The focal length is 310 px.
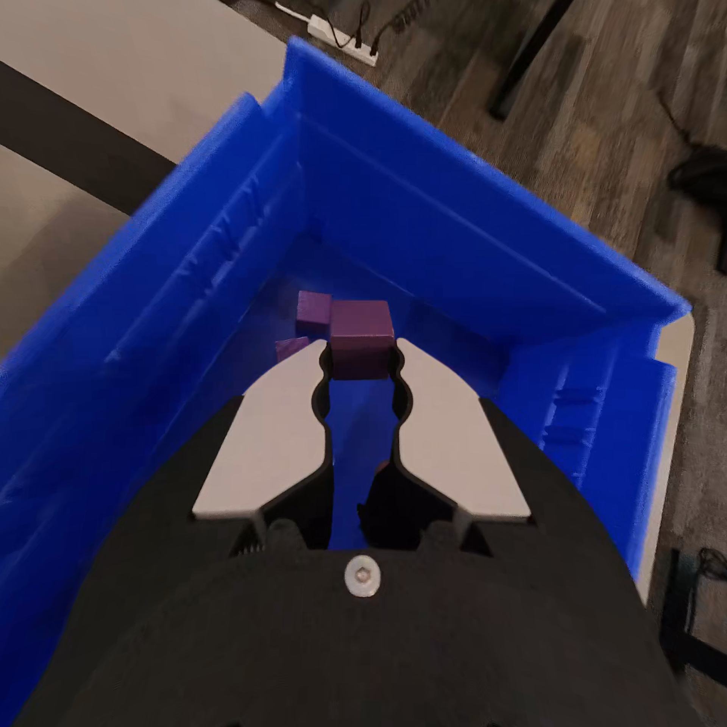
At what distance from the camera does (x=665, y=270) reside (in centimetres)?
134.8

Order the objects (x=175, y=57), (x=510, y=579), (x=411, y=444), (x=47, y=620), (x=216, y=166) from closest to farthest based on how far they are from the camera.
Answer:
1. (x=510, y=579)
2. (x=411, y=444)
3. (x=216, y=166)
4. (x=47, y=620)
5. (x=175, y=57)

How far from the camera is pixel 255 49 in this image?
234mm

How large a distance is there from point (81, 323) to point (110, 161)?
175mm

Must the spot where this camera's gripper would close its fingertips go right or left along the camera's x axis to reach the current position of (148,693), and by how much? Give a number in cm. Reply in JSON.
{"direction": "left", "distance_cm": 2.6}

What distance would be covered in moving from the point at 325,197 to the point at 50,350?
0.492 feet

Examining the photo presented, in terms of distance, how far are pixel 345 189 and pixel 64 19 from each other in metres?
0.236

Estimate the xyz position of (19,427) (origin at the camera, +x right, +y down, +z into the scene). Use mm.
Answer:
(-101, 19, 90)

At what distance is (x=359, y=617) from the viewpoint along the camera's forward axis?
45 mm

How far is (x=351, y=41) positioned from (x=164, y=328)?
155.6 cm

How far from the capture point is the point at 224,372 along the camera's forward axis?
188 millimetres

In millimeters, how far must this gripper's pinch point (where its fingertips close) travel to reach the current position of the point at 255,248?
83

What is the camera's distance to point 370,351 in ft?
0.409

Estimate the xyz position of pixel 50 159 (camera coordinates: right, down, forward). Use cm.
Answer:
(-19.3, -12.6, 18.8)

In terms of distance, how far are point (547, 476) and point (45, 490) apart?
0.164 meters

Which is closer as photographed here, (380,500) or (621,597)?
(621,597)

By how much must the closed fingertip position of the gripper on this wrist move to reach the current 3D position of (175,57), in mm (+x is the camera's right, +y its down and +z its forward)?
(-134, -211, 74)

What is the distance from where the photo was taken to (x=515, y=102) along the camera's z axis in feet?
4.316

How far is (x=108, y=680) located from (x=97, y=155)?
0.271m

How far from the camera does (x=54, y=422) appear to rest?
100 mm

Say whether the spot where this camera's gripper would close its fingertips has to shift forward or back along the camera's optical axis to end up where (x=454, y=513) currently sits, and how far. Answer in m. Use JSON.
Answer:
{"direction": "back", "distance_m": 0.081}

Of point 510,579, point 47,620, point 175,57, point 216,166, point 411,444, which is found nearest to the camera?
point 510,579

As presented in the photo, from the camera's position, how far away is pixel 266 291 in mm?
202

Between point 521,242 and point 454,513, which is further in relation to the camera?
point 521,242

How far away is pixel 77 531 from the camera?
0.139 m

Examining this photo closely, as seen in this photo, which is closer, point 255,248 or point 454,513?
point 454,513

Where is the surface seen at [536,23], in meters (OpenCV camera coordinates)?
(0.811, -1.596, 1.431)
